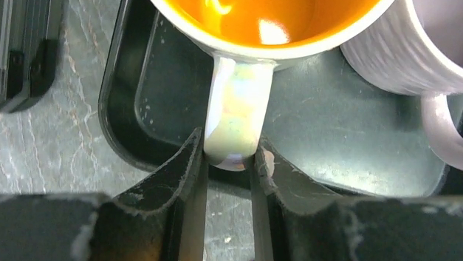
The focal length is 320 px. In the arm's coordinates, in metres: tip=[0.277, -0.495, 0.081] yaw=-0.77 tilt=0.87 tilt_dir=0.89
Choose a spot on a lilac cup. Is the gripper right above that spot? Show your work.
Lilac cup: at (461, 12)
Going straight down, the gripper lands at: (228, 134)
Error right in the image: about 0.140 m
Error up in the image: about 0.067 m
Image right, in the arm's axes = (cos(yaw), sin(yaw)) = (cos(-0.77), sin(-0.77)) = (0.718, -0.696)
Image up, in the arm's axes = (-sin(yaw), cos(yaw)) = (0.696, 0.718)
Move = error right * image right + error up * image up = 0.140 * (0.718, -0.696) + 0.067 * (0.696, 0.718) = (0.147, -0.049) m
Target = tip + move = (0.277, -0.495) + (0.147, -0.049) = (0.424, -0.544) m
Length of the move = sqrt(0.147^2 + (-0.049)^2) = 0.155 m
Lined up (within 0.02 m)? 0.155 >= 0.02, so no
